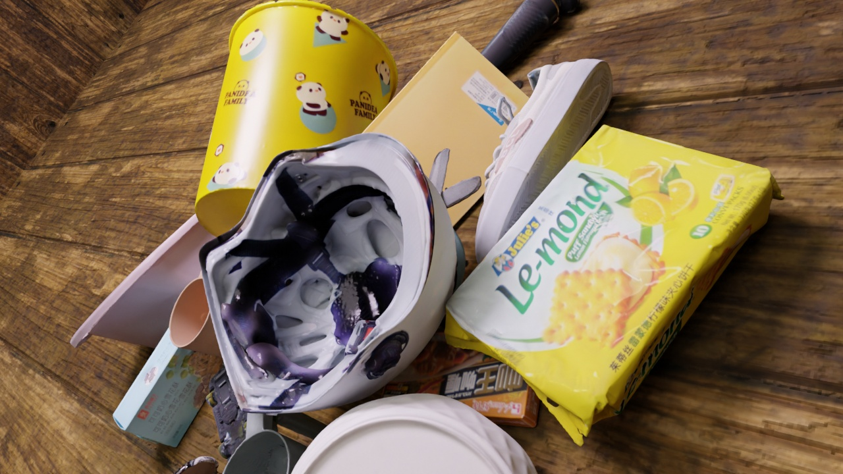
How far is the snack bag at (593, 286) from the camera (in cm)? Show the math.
Edges: (766, 168), (563, 427)
Actual size: about 25.7 cm
Size in the image = sqrt((766 - 563)^2 + (427 - 168)^2) = 329 px
Focal length: about 600 px
Depth = focal length * actual size / size in the image = 600 * 25.7 / 329 = 46.9 cm
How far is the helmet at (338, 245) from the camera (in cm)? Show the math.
Edges: (333, 143), (331, 407)
Actual size: about 24.2 cm
Size in the image = sqrt((333 - 331)^2 + (407 - 143)^2) = 264 px
Depth = focal length * actual size / size in the image = 600 * 24.2 / 264 = 55.0 cm
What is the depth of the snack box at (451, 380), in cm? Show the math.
Edges: (384, 387), (537, 423)
Actual size: about 14.0 cm
Size in the image = sqrt((537 - 384)^2 + (423 - 387)^2) = 157 px
Depth = focal length * actual size / size in the image = 600 * 14.0 / 157 = 53.5 cm
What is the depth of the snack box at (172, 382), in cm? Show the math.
Edges: (194, 352), (140, 438)
Actual size: about 12.9 cm
Size in the image = sqrt((194 - 140)^2 + (438 - 352)^2) = 102 px
Depth = focal length * actual size / size in the image = 600 * 12.9 / 102 = 75.9 cm
